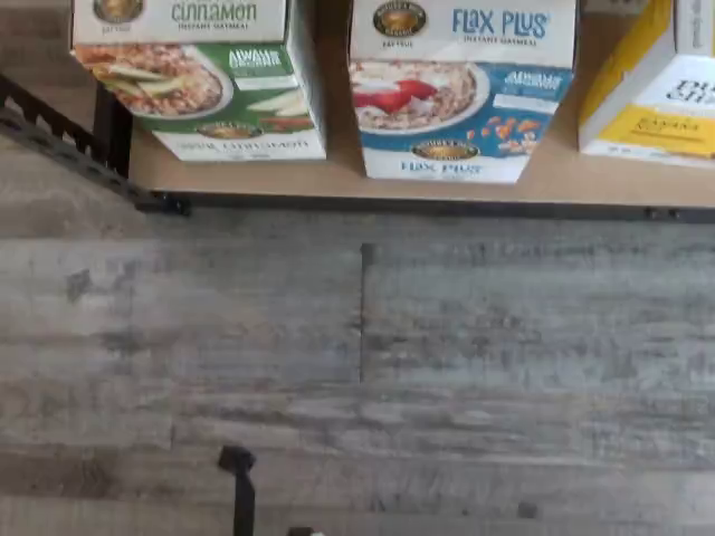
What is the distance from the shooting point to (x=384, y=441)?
2.064 feet

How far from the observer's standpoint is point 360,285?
2.116ft

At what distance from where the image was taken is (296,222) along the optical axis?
0.656m

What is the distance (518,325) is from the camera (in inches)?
24.81

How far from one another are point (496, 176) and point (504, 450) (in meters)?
0.253

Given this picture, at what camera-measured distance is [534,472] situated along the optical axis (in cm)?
61.6

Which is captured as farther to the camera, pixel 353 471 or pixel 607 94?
pixel 353 471

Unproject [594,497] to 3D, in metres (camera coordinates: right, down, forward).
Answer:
(0.205, 0.195, 0.611)

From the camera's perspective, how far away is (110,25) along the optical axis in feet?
1.261

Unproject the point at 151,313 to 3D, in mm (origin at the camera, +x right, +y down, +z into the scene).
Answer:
(-210, 32, 658)

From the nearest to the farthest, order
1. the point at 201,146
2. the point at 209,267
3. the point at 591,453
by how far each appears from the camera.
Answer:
the point at 201,146
the point at 591,453
the point at 209,267

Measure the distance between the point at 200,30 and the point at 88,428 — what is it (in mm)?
429

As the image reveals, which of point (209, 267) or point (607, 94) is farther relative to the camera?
point (209, 267)

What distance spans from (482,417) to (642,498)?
15.7 centimetres

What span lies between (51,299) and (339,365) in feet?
0.955

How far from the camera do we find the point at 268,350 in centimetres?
64.5

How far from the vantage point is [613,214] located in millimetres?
607

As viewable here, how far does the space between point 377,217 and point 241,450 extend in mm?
257

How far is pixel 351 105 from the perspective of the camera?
57.9 cm

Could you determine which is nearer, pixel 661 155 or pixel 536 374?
pixel 661 155

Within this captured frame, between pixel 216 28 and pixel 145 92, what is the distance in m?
0.079

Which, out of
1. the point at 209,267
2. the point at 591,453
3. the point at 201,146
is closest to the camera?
the point at 201,146

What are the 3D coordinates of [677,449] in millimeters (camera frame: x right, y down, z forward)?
(279, 152, 609)
